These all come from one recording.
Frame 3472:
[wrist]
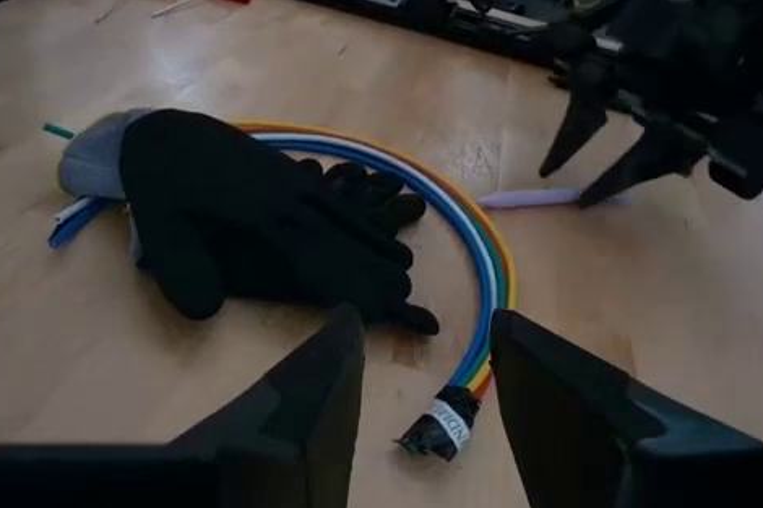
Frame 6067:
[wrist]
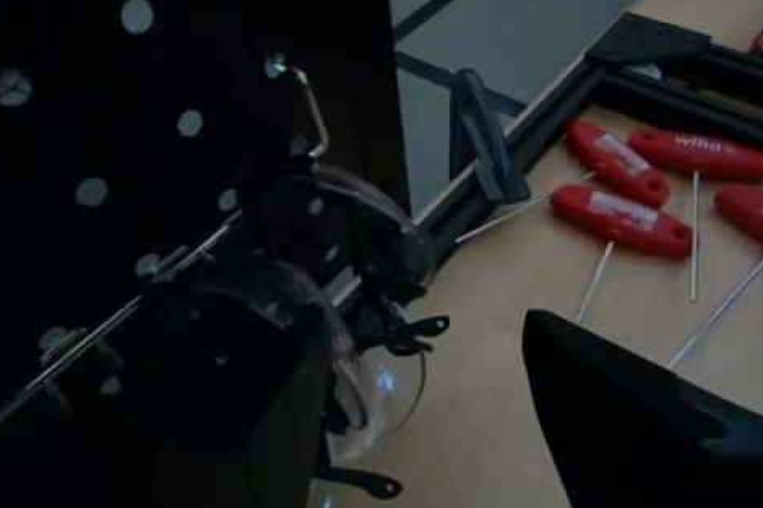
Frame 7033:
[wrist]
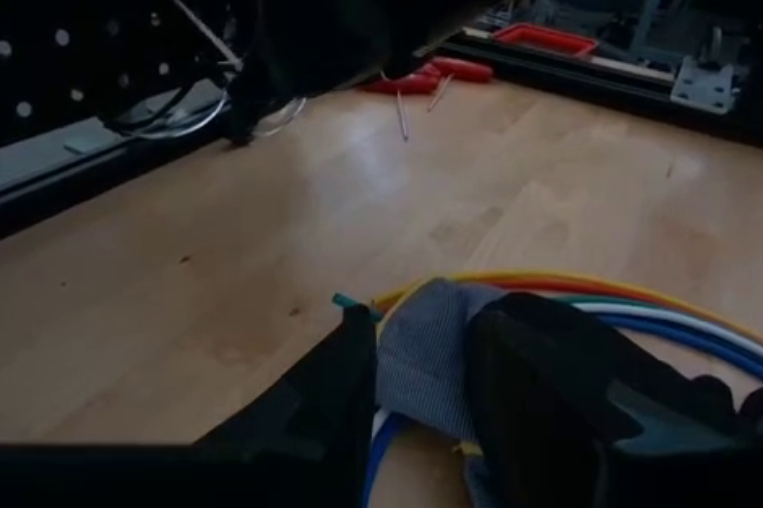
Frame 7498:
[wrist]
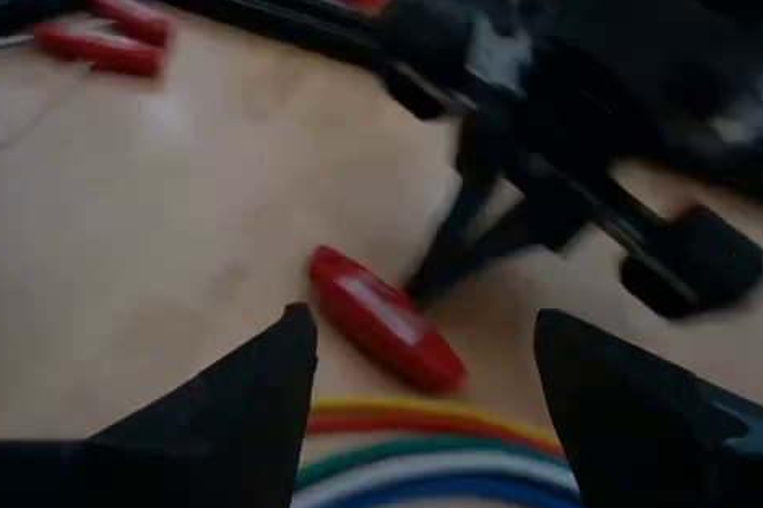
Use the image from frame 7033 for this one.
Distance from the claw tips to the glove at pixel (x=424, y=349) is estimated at 9.3 centimetres.
